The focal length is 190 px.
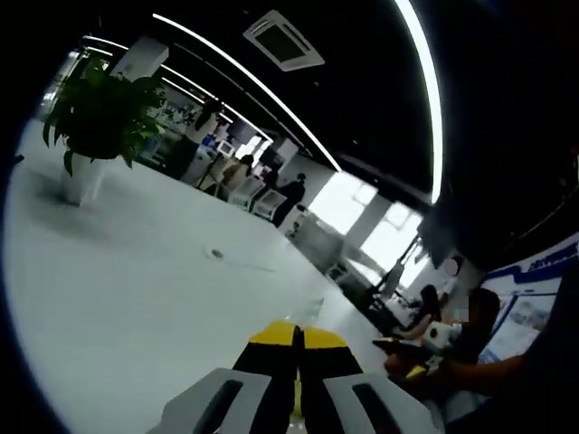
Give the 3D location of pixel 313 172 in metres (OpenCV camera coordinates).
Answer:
(0.461, -2.078, 6.014)

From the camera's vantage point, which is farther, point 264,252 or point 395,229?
point 395,229

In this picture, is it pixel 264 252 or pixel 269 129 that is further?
pixel 269 129

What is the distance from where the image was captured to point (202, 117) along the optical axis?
6.469 ft

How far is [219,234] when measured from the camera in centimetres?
66.3

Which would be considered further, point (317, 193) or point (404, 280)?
point (317, 193)

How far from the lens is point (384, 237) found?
4559 millimetres

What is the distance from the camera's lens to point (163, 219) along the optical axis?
0.472 metres

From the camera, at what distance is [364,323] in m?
0.799

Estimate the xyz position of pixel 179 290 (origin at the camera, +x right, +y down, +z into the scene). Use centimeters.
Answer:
(-23.9, 10.9, 31.9)

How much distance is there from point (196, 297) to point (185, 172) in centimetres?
262.9

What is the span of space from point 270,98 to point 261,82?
1.117 metres

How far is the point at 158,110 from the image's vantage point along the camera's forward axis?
3.106 meters

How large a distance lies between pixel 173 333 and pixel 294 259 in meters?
0.796

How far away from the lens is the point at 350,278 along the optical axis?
2288 millimetres

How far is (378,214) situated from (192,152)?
448.9 centimetres

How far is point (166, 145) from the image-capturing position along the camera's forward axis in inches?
81.97

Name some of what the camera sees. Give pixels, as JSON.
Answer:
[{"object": "white table", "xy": [118, 298]}, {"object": "potted plant", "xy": [94, 114]}]
